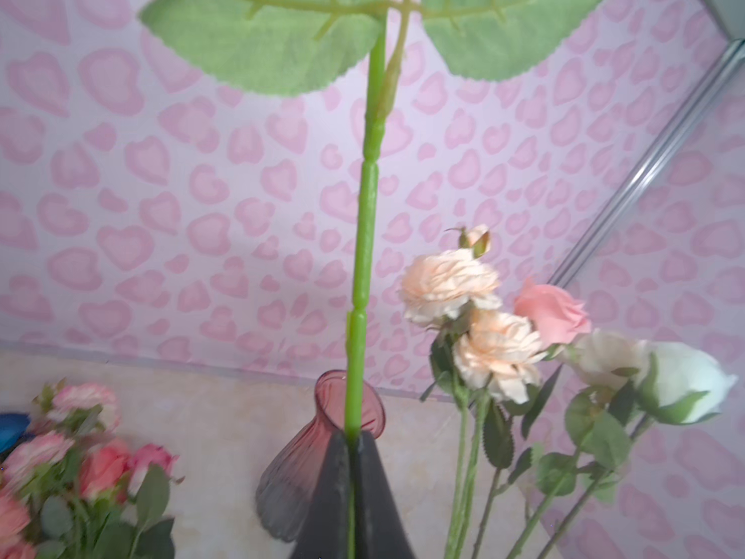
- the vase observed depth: 44.0 centimeters
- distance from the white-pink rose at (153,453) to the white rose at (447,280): 41.8 centimeters
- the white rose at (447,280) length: 7.4 centimeters
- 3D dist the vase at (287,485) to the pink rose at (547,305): 38.0 centimeters
